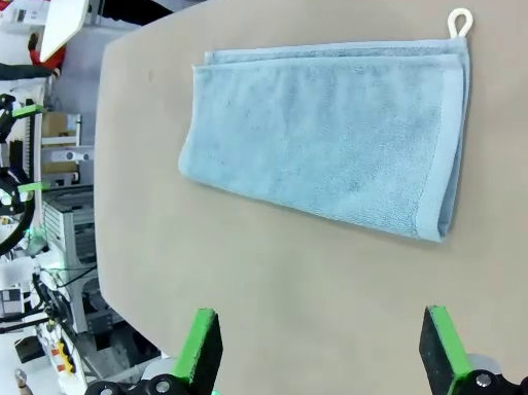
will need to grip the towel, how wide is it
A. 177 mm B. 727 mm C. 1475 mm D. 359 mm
A
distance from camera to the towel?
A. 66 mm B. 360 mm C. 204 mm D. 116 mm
B
